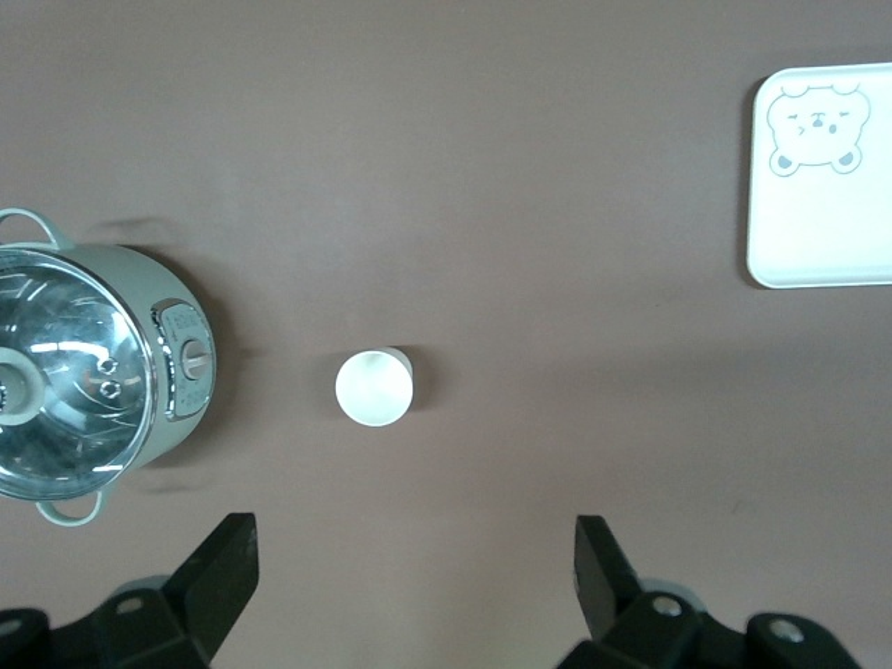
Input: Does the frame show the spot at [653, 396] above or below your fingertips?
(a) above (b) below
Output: a
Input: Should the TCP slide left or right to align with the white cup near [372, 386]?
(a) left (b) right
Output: a
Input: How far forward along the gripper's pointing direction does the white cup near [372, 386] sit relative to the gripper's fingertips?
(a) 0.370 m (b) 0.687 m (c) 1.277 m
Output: a
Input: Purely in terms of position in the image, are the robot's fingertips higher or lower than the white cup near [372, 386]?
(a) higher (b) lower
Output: b
